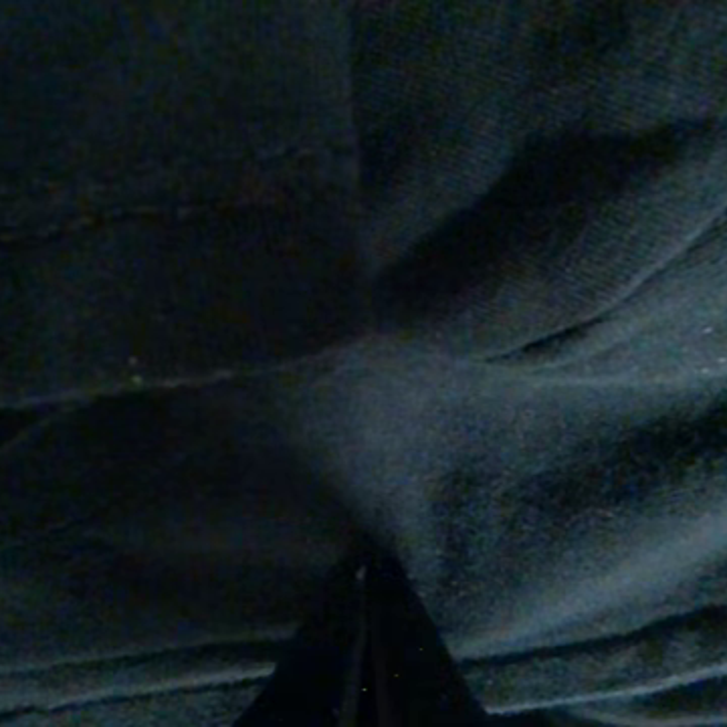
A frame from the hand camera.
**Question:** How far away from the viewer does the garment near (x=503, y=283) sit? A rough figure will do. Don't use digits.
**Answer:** Seventy-nine millimetres

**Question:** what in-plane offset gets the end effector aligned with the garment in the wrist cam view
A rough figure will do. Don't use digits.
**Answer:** Seventeen millimetres right and forty-seven millimetres up

